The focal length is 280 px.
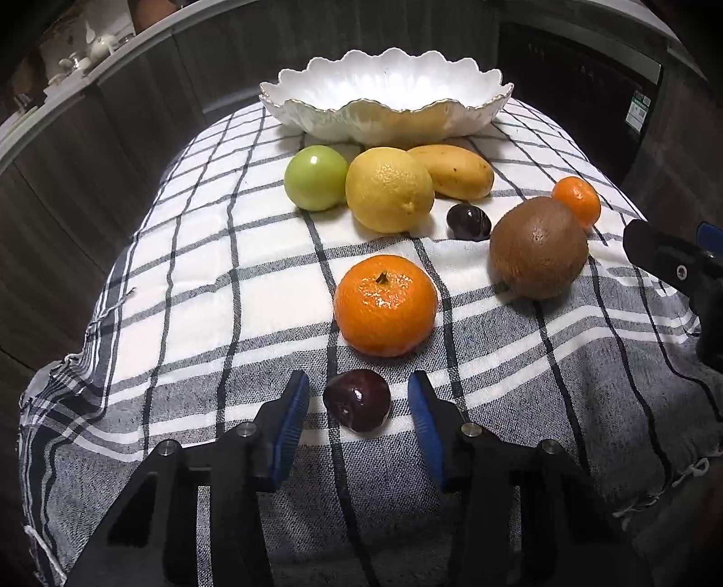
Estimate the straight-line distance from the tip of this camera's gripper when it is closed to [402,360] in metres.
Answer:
0.024

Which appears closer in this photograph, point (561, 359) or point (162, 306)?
point (561, 359)

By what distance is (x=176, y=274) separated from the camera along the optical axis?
0.182 m

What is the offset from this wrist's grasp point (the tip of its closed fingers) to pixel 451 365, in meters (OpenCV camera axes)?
(0.047, -0.005, 0.000)

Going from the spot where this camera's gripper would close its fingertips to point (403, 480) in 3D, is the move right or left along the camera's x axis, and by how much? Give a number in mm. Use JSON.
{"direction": "right", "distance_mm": 20}

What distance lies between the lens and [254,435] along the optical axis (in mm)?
68

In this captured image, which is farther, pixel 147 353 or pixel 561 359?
pixel 147 353

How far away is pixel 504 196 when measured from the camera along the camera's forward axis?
0.196m

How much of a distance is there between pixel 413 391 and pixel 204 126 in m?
1.045

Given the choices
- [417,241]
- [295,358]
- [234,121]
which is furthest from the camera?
[234,121]

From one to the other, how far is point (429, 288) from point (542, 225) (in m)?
0.070

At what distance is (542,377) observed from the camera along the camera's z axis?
121 millimetres

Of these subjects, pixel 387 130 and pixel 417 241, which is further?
pixel 387 130

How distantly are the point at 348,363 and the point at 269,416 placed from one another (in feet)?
0.204

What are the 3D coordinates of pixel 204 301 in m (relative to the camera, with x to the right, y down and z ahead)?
(-0.103, -0.004, 0.166)

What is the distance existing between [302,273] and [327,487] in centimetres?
12.2

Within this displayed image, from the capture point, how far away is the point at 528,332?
0.135 m

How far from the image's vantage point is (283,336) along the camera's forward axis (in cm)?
14.8

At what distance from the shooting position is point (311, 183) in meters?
0.168

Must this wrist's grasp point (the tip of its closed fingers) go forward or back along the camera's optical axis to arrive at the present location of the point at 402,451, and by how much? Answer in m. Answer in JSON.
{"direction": "back", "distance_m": 0.018}

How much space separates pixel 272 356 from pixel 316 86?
1.204 ft

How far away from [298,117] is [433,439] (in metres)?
0.250

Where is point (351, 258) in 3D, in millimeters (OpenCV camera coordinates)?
(-4, -31, 172)

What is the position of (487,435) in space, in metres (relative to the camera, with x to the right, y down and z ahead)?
(0.038, 0.038, 0.070)

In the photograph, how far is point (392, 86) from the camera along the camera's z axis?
1.035 feet

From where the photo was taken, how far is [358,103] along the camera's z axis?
16.3 cm

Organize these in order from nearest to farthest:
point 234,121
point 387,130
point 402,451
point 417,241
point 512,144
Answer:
point 402,451 < point 417,241 < point 387,130 < point 512,144 < point 234,121
